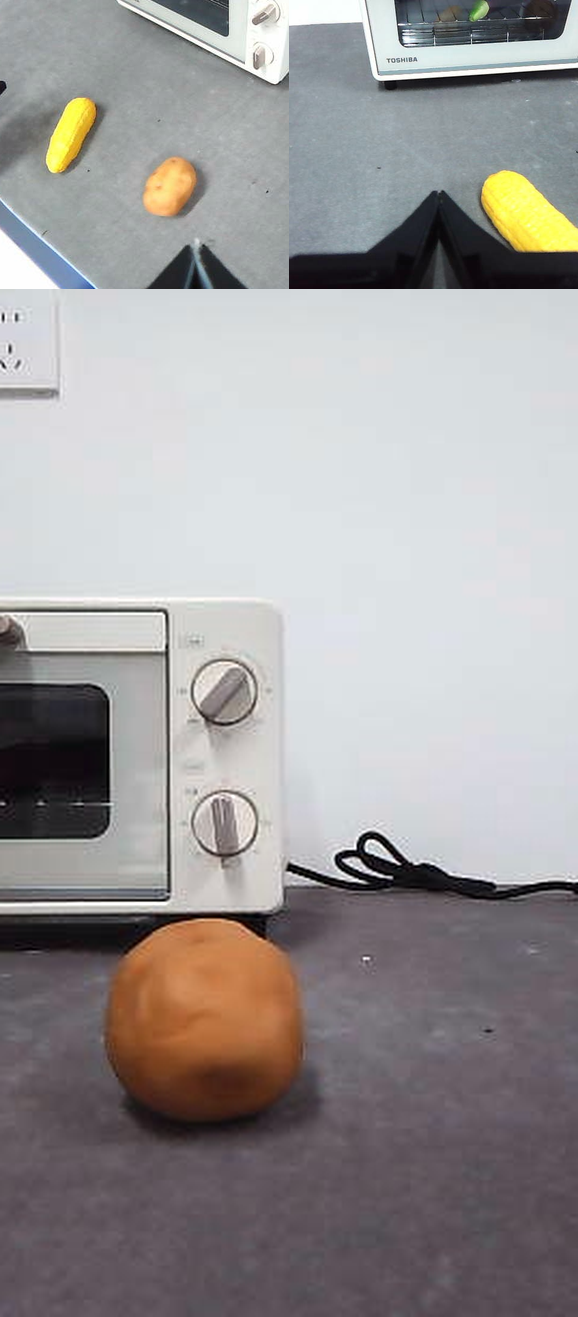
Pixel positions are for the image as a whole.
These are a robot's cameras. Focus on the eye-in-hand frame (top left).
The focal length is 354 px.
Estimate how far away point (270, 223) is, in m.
0.49
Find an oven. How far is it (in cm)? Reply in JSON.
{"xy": [253, 23], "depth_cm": 47.3}
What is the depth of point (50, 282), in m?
0.48
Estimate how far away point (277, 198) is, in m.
0.51
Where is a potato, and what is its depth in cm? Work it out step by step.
Location: (168, 186)
Endpoints: (153, 214), (185, 160)
Size in the image = √((185 − 153)² + (214 − 160)²) = 63 px
Real size ≈ 8.8 cm
Distance = focal length × real size / size in the image = 354 × 8.8 / 63 = 49.4 cm
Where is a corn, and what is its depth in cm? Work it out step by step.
Location: (71, 133)
Endpoints: (51, 171), (88, 98)
Size in the image = √((88 − 51)² + (171 − 98)²) = 82 px
Real size ≈ 13.0 cm
Distance = focal length × real size / size in the image = 354 × 13.0 / 82 = 56.1 cm
